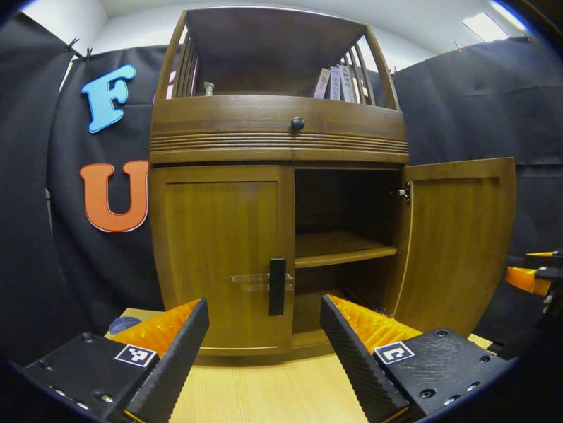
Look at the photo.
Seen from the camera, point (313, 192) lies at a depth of 0.769m.
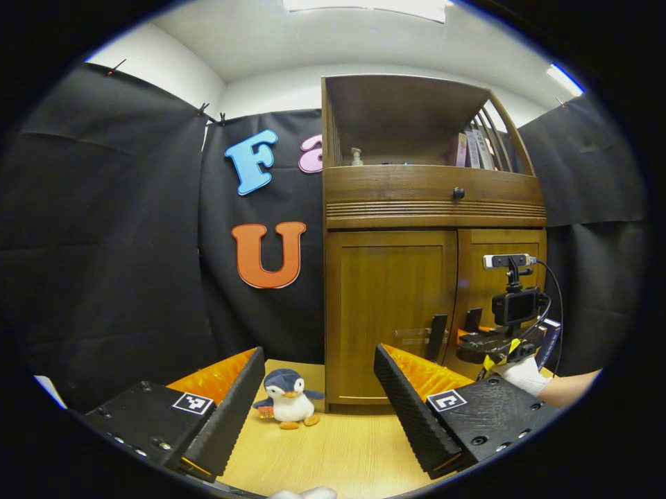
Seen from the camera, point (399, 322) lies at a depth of 0.425m.
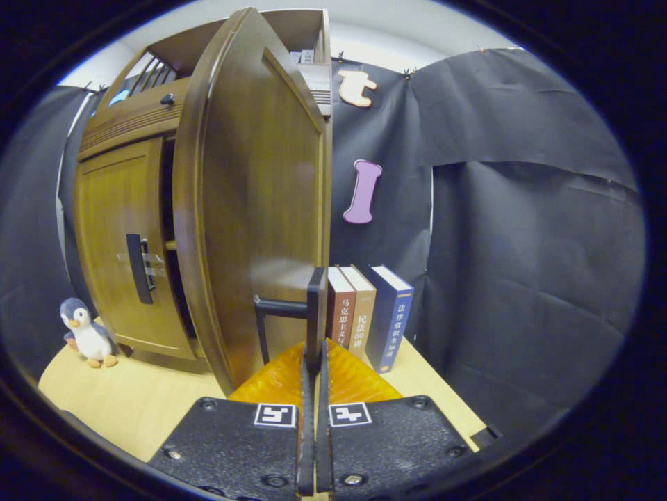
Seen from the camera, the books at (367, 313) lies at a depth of 0.433m.
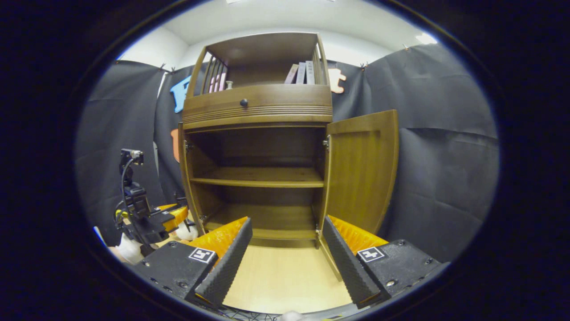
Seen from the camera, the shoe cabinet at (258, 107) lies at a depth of 0.424m.
